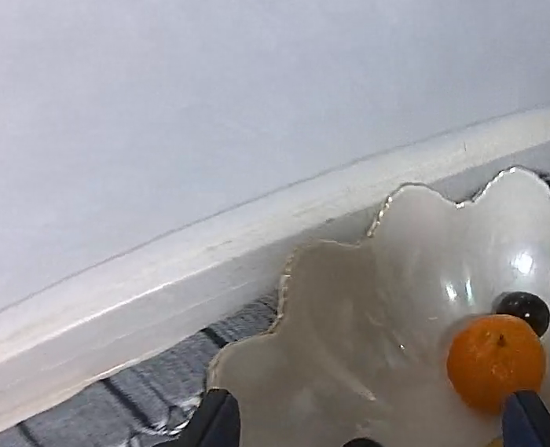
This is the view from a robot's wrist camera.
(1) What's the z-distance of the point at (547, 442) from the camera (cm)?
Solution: 7.8
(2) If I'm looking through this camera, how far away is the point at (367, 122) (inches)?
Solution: 10.2
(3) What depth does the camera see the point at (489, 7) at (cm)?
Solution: 23.4
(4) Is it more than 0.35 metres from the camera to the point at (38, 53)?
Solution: No.
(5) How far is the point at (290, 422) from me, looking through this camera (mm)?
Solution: 188
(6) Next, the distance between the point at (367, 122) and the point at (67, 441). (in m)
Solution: 0.243
